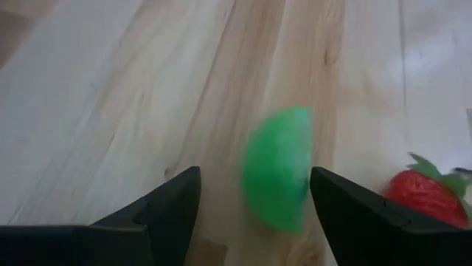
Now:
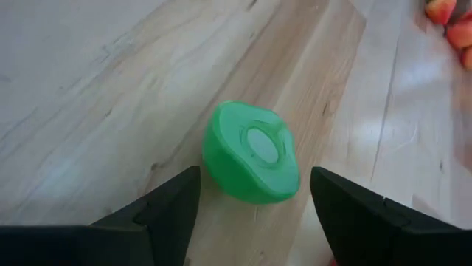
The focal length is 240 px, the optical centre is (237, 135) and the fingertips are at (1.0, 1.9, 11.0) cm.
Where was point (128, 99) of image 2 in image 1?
[125, 120]
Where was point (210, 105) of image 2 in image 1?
[202, 98]
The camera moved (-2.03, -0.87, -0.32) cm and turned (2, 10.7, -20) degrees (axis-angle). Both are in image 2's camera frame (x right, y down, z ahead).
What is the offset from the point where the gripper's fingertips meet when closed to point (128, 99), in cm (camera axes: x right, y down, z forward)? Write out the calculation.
Match in image 1: (125, 120)
Lens distortion: small
Corrected for the turn = (125, 120) rotated by (-2, -10.7, 20) degrees = (78, 77)
Parallax in x = 78 − 128 = -50 px
Pixels from centre = 78 − 237 = -159 px
Depth = (focal length × move right − pixels from centre × move ahead) / parallax = (240 × (-2.03) − (-159) × (-0.32)) / (-50) = (-487.2 − 50.88) / (-50) = -538.08 / (-50) = 10.8 cm
Right of the camera = (x − centre x) × depth / focal length = (128 − 237) × 10.8 / 240 = -4.9 cm
Down from the camera = (y − centre y) × depth / focal length = (99 − 135) × 10.8 / 240 = -1.6 cm
From the fingertips = (right, down, depth) − fingertips = (-4.9, -1.6, 10.8) − (1.0, 1.9, 11.0) = (-5.9, -3.5, -0.2) cm
Between the fingers? no
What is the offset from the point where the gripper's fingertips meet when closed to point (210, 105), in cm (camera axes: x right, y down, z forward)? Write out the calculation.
Match in image 1: (202, 98)
Lens distortion: small
Corrected for the turn = (202, 98) rotated by (-2, -10.7, 20) degrees = (170, 87)
Parallax in x = 170 − 210 = -40 px
Pixels from centre = 170 − 237 = -67 px
Depth = (focal length × move right − pixels from centre × move ahead) / parallax = (240 × (-2.03) − (-67) × (-0.32)) / (-40) = (-487.2 − 21.44) / (-40) = -508.64 / (-40) = 12.7 cm
Right of the camera = (x − centre x) × depth / focal length = (210 − 237) × 12.7 / 240 = -1.4 cm
Down from the camera = (y − centre y) × depth / focal length = (105 − 135) × 12.7 / 240 = -1.6 cm
From the fingertips = (right, down, depth) − fingertips = (-1.4, -1.6, 12.7) − (1.0, 1.9, 11.0) = (-2.4, -3.5, 1.7) cm
Between the fingers? no
